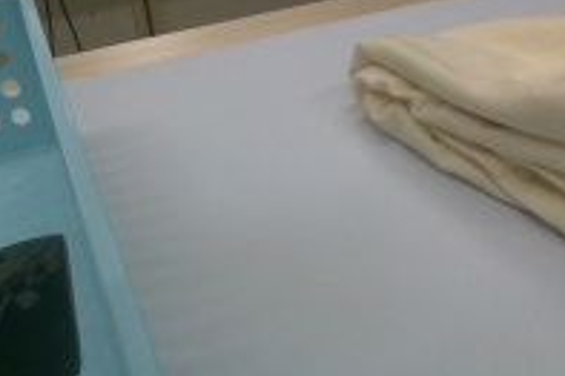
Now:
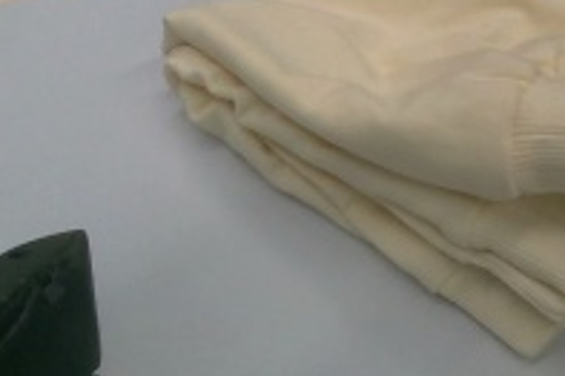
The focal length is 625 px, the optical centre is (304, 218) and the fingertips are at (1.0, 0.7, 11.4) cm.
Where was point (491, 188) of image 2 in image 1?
out of view
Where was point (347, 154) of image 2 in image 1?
[504, 128]
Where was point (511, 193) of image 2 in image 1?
out of view
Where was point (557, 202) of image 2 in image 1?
out of view
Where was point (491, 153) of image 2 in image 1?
out of view
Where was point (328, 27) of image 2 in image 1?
[485, 55]
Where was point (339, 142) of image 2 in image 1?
[499, 117]
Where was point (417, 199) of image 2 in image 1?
[562, 158]
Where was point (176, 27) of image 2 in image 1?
[366, 49]
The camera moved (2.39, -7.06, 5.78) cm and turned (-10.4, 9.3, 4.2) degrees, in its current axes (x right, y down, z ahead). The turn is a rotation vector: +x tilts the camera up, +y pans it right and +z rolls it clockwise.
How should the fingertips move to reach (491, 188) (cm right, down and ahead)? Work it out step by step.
In image 1: out of view, so can't triangulate
Estimated depth ≈ 17.7 cm
Right of the camera = (x - centre x) × depth / focal length = (491 - 304) × 17.7 / 625 = 5.3 cm
Down from the camera = (y - centre y) × depth / focal length = (188 - 218) × 17.7 / 625 = -0.8 cm
Offset = (right, down, depth) - fingertips = (5.3, -0.8, 17.7) - (1.0, 0.7, 11.4) = (4.3, -1.5, 6.3) cm
If I closed now, would that point be between the fingertips? no
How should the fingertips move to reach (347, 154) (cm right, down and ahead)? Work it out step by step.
In image 1: (504, 128)
Lens distortion: small
Corrected for the turn = (504, 128) rotated by (10.4, -9.3, -4.2) degrees = (392, 2)
Parallax in y = 2 - 154 = -152 px
Pixels from centre = 2 - 218 = -216 px
Depth = (focal length × move down - pixels from centre × move ahead) / parallax = (625 × (-7.06) - (-216) × 5.78) / (-152) = (-4412.5 - (-1248.48)) / (-152) = -3164.02 / (-152) = 20.8 cm
Right of the camera = (x - centre x) × depth / focal length = (347 - 304) × 20.8 / 625 = 1.4 cm
Down from the camera = (y - centre y) × depth / focal length = (154 - 218) × 20.8 / 625 = -2.1 cm
Offset = (right, down, depth) - fingertips = (1.4, -2.1, 20.8) - (1.0, 0.7, 11.4) = (0.4, -2.8, 9.4) cm
If I closed now, would that point be between the fingertips? no
